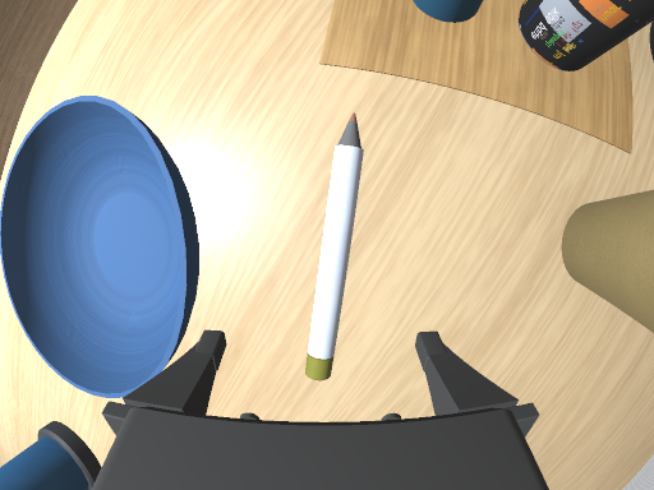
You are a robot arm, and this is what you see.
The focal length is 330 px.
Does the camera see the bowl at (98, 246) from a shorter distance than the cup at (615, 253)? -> no
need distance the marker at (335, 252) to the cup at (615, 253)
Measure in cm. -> 13.1 cm
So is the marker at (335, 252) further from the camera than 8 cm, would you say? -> yes
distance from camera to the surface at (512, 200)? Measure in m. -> 0.161 m
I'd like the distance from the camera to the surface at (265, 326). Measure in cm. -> 18.7 cm
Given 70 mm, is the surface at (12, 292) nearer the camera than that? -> no
